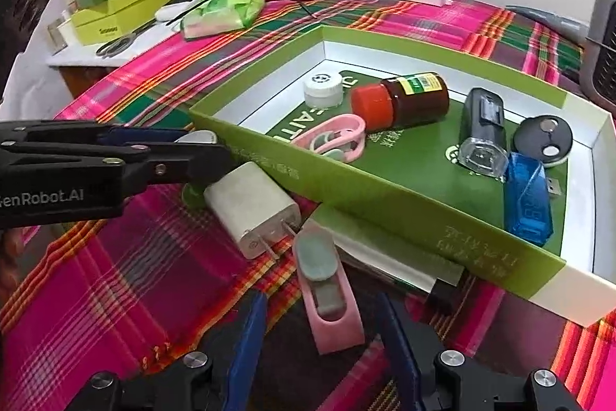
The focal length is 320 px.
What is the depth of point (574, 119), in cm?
16.6
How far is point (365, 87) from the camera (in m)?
0.175
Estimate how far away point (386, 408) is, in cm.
10.3
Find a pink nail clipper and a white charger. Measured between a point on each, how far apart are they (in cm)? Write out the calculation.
Pink nail clipper: at (335, 319), depth: about 11.5 cm
White charger: at (253, 208), depth: about 14.1 cm
Offset across the image: about 5.4 cm
Depth offset = 14.1 - 11.5 = 2.6 cm
Distance = sqrt(offset across the image^2 + depth offset^2) = sqrt(5.4^2 + 2.6^2) = 6.0 cm
